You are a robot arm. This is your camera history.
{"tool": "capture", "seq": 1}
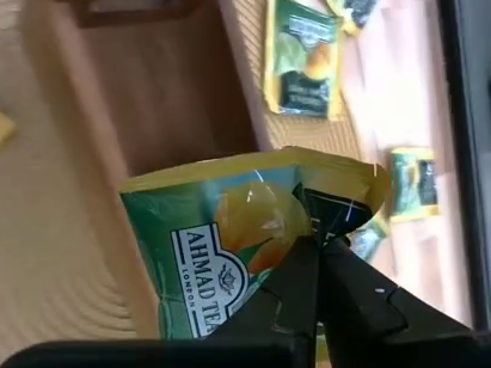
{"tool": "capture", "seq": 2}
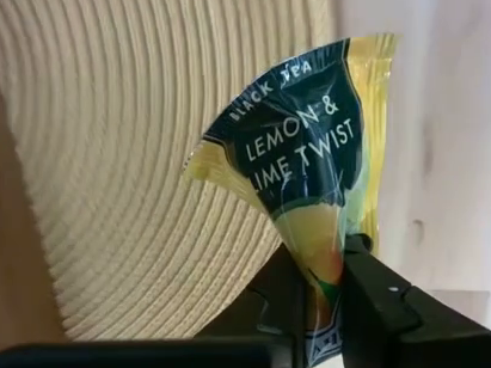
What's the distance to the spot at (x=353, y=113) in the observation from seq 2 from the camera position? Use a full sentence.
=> The camera depth at the spot at (x=353, y=113) in the observation from seq 2 is 8.7 centimetres.
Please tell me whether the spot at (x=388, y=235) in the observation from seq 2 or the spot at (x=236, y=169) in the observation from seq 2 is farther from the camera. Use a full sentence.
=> Of the pair the spot at (x=388, y=235) in the observation from seq 2 and the spot at (x=236, y=169) in the observation from seq 2, the one farther out is the spot at (x=388, y=235) in the observation from seq 2.
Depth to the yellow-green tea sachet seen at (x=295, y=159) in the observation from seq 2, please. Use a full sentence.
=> From the lens, the yellow-green tea sachet seen at (x=295, y=159) in the observation from seq 2 is about 8.1 centimetres away.
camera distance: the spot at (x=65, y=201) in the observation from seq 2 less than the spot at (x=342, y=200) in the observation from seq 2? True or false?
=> false
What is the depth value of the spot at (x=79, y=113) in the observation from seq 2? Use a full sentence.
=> By my estimate, the spot at (x=79, y=113) in the observation from seq 2 is 15.8 centimetres from the camera.
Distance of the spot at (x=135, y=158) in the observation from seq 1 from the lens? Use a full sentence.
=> The distance from the camera to the spot at (x=135, y=158) in the observation from seq 1 comes out to 19.5 centimetres.
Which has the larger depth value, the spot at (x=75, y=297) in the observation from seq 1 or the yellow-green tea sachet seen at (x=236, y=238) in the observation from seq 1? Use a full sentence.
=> For the spot at (x=75, y=297) in the observation from seq 1 versus the yellow-green tea sachet seen at (x=236, y=238) in the observation from seq 1, the deeper object is the spot at (x=75, y=297) in the observation from seq 1.
